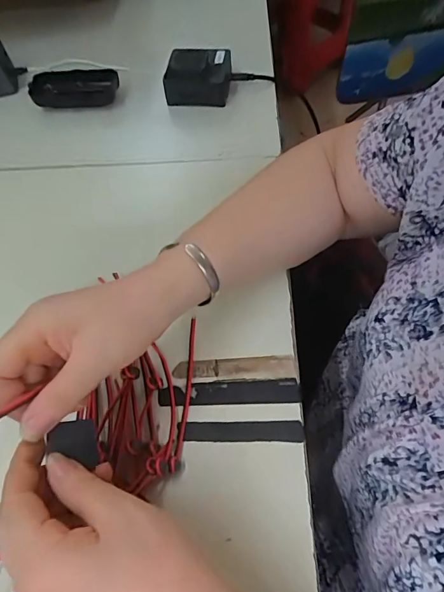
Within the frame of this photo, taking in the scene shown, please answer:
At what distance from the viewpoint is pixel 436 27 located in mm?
1091

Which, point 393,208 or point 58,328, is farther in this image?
point 393,208

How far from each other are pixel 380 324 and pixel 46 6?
2.282 feet

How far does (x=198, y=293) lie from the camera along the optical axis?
0.953 ft

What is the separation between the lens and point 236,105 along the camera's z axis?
49.6cm

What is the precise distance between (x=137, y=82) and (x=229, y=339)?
13.84 inches

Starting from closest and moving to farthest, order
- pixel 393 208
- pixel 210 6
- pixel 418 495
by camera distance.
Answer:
pixel 418 495, pixel 393 208, pixel 210 6

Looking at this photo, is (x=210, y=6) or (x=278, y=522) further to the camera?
(x=210, y=6)

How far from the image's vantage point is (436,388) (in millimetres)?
234

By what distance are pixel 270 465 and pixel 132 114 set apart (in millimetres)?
455

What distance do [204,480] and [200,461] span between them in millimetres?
13

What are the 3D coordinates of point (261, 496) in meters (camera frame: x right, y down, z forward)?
(0.029, 0.147, 0.291)

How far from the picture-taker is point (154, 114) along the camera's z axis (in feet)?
1.706

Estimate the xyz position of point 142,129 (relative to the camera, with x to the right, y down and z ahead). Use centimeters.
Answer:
(-10.7, -22.4, 53.6)

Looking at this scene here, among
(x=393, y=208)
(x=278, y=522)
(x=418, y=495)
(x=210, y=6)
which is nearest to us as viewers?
(x=418, y=495)

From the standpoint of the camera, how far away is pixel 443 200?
26.3 centimetres

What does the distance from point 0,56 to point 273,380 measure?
523mm

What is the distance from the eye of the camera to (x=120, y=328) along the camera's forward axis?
25.6cm

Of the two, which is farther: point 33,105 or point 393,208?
point 33,105

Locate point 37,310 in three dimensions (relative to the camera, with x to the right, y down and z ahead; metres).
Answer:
(-0.112, 0.009, 0.242)

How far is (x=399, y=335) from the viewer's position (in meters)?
0.270

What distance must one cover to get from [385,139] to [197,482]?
29.4cm

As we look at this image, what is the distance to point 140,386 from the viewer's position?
1.075 feet
